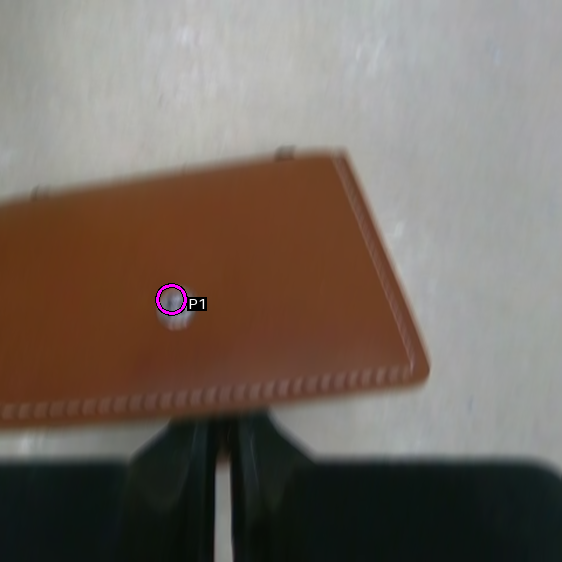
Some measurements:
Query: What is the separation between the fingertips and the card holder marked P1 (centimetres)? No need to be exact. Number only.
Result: 5
